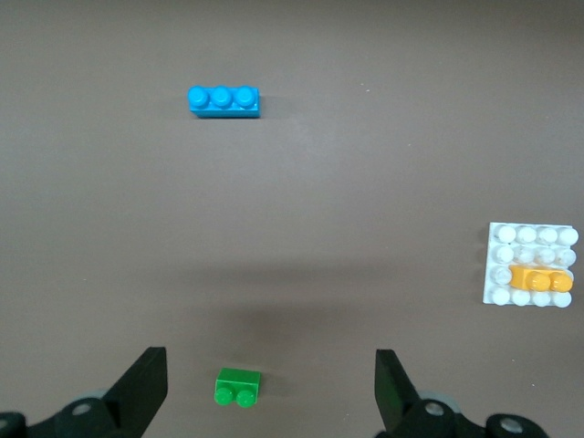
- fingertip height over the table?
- 37.8 cm
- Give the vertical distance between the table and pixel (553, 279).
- 5.0 cm
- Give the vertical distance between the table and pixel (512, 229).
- 2.0 cm
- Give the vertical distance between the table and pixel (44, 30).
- 0.0 cm
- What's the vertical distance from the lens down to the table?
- 53.6 cm
